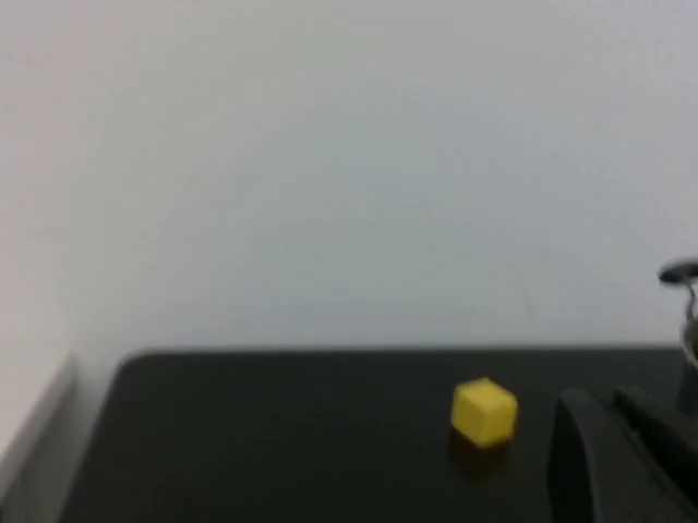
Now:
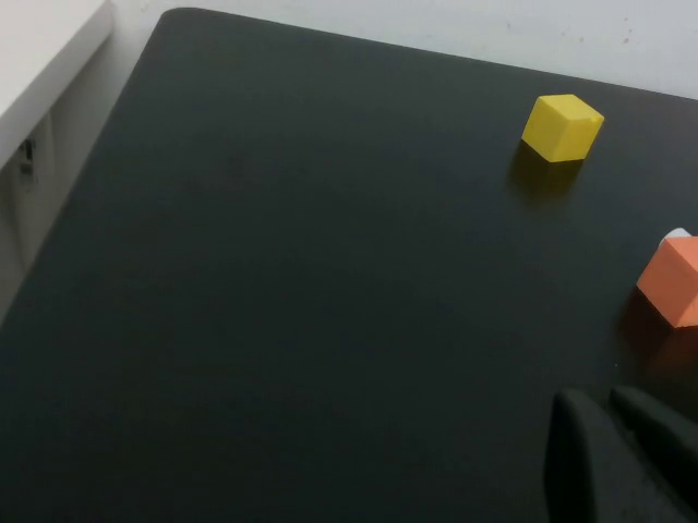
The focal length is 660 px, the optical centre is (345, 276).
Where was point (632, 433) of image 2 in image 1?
on the gripper
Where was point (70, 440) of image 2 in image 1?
out of view
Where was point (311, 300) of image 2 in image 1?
out of view
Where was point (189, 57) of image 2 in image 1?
[143, 405]
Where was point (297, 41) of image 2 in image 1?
[241, 363]
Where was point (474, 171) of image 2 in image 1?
[412, 474]
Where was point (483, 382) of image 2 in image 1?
out of view
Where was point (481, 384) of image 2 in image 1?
out of view
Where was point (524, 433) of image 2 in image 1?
out of view
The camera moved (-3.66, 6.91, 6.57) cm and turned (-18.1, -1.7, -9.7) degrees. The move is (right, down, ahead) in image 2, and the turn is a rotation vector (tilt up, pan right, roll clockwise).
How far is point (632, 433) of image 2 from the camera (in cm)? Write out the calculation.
Same point in image 1: it moves with the camera, so can't triangulate
Estimated depth ≈ 9.3 cm
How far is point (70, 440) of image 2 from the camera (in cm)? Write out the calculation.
Same point in image 1: out of view, so can't triangulate
Estimated depth ≈ 24.4 cm
